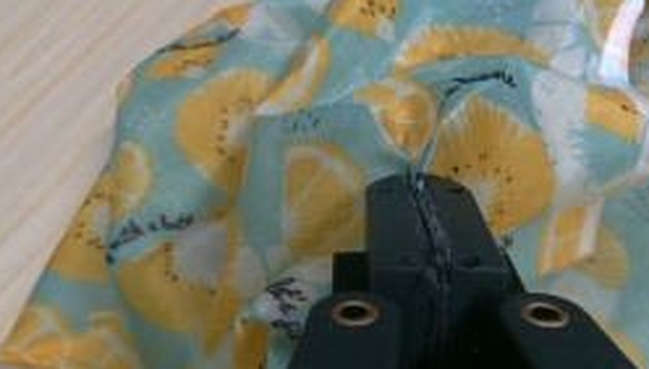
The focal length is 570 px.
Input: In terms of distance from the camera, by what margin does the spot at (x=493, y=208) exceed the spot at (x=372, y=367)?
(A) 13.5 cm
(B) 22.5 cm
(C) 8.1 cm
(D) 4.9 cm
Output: (C) 8.1 cm
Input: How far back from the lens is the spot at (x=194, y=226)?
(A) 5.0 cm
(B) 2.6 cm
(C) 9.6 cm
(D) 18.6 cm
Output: (D) 18.6 cm
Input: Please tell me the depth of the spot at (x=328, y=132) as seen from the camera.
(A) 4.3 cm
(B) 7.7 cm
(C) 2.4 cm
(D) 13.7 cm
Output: (D) 13.7 cm
